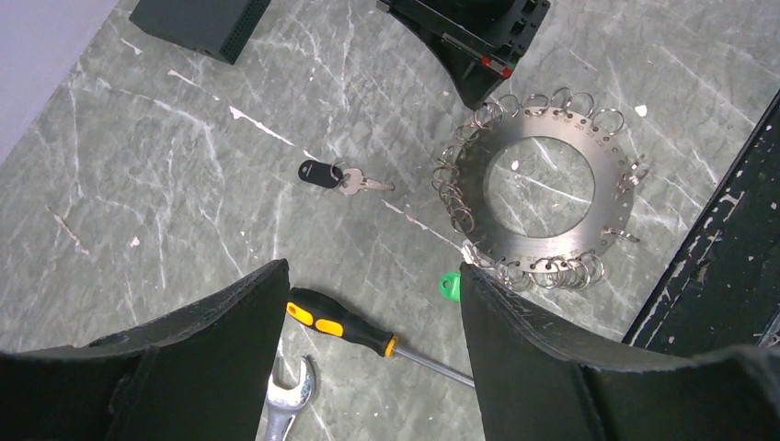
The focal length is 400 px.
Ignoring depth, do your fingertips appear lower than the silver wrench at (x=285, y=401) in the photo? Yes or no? No.
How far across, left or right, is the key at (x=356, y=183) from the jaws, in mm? 26 millimeters to the left or so.
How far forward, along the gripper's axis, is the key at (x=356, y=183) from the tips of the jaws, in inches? Approximately 7 inches.
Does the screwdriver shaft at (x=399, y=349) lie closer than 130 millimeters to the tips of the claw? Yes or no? No
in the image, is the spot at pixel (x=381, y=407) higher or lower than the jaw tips The spot at pixel (x=381, y=407) is lower in the image.
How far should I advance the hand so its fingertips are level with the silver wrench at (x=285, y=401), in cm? 1 centimeter forward.
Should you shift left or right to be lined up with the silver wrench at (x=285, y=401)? Pretty sure it's left.
